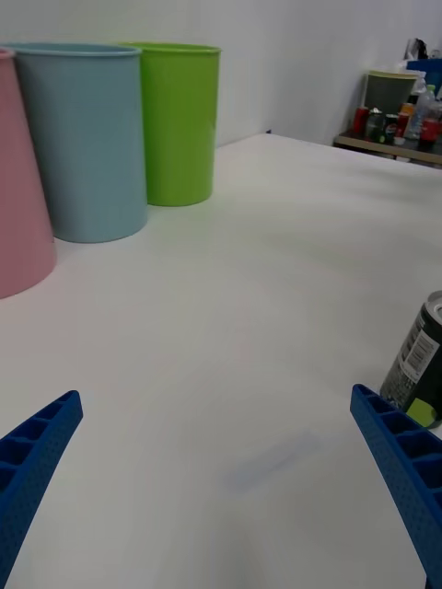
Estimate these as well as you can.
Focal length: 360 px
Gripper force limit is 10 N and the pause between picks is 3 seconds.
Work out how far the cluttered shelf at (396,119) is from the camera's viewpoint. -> approx. 148.4 centimetres
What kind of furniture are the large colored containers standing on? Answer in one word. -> Table
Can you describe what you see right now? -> Between my two blue gripper fingers is a white surface with pink, blue and green bins at the upper left, a dark can at the right edge, and a cluttered table or shelf in the background.
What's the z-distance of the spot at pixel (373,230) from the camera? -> approx. 57.7 centimetres
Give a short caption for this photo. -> Gripper near bins and a can
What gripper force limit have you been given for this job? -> 10 N
